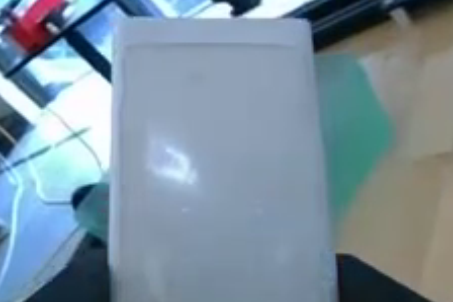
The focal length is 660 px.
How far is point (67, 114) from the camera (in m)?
4.755
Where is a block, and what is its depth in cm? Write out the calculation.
Position in the image: (225, 203)
Opposite edges: (109, 206), (327, 202)
Span in the image = sqrt((327 - 109)^2 + (206 - 202)^2) = 218 px
Real span: about 3.4 cm
Depth = focal length * real span / span in the image = 660 * 3.4 / 218 = 10.3 cm
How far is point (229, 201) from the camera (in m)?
0.101
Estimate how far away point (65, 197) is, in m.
3.699
